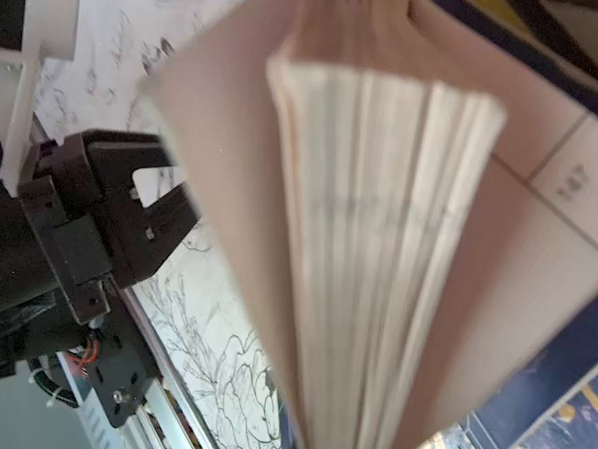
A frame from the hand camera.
(1) From where the camera stands, is the surface at [142, 335] or the surface at [180, 219] closer?
A: the surface at [180, 219]
B: the surface at [142, 335]
Solution: A
(2) What's the camera depth reading for the surface at [276, 439]?
A: 0.210 meters
B: 0.490 meters
C: 0.321 meters
Solution: C
(3) How far is the surface at [148, 25] from where the picture was taken?
A: 0.236 meters
B: 0.407 meters
Solution: B
(4) Depth estimate for the surface at [247, 406], please.
A: 0.336 meters
B: 0.477 meters
Solution: A
(5) Looking at this photo, what's the depth of the surface at [34, 4]?
A: 0.366 meters
B: 0.204 meters
C: 0.114 meters
D: 0.064 meters
Solution: B
(6) Check: the surface at [7, 383] nearer than 0.94 meters to camera?
A: Yes
B: No
Solution: A
